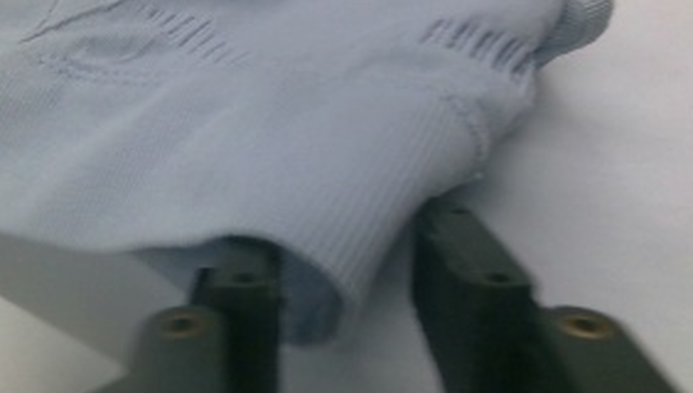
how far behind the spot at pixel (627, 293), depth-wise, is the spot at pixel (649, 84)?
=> About 5.3 centimetres.
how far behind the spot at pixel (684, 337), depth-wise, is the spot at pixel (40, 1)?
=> About 4.2 centimetres.
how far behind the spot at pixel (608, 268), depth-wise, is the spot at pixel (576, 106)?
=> About 4.2 centimetres.
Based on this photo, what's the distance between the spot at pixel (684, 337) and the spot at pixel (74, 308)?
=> About 16.6 centimetres.
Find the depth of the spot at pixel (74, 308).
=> About 14.9 centimetres.
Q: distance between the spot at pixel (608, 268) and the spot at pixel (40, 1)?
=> About 20.9 centimetres.
